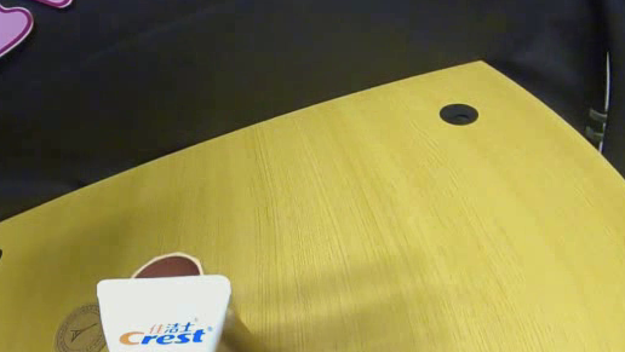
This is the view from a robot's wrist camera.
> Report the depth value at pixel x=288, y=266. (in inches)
15.1
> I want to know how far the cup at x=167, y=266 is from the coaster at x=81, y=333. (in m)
0.203
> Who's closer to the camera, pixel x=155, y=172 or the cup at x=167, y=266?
cup at x=167, y=266
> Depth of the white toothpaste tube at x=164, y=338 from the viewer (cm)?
11.4
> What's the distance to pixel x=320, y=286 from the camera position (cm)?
35.4
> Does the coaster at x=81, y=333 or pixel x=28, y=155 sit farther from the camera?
pixel x=28, y=155
